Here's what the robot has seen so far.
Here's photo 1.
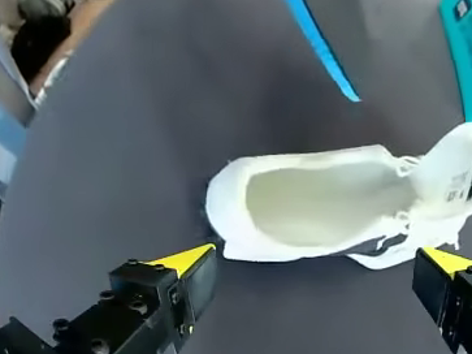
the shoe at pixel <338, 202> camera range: 214 mm
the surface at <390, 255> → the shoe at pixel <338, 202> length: 92 mm
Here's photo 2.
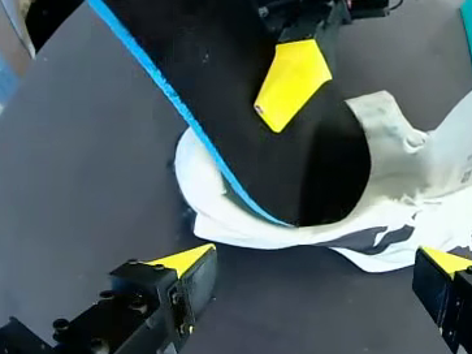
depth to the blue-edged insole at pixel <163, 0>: 73 mm
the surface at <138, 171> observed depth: 248 mm
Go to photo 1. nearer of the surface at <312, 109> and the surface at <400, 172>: the surface at <400, 172>
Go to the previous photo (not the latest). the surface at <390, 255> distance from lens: 235 mm
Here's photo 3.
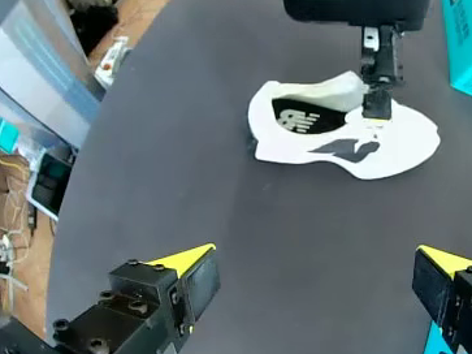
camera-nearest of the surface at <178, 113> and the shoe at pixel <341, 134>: the shoe at pixel <341, 134>
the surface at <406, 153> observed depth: 325 mm
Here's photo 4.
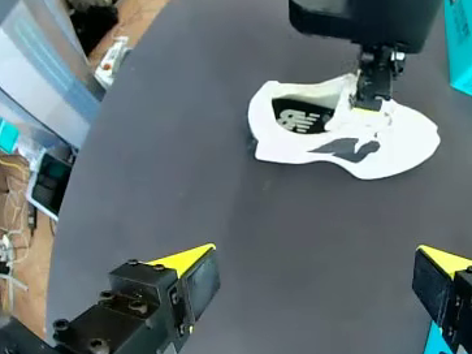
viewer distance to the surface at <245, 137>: 417 mm
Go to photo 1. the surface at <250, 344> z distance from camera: 240 mm
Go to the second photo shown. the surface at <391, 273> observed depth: 222 mm
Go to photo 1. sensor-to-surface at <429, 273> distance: 77 mm
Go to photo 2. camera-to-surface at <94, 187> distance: 241 mm
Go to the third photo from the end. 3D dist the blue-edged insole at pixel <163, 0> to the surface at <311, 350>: 260 mm
